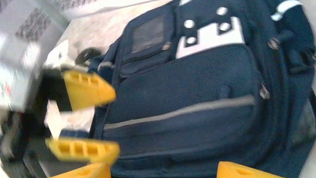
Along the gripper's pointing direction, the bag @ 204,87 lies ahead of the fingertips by 7.1 in.
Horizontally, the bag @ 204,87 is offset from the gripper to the right.
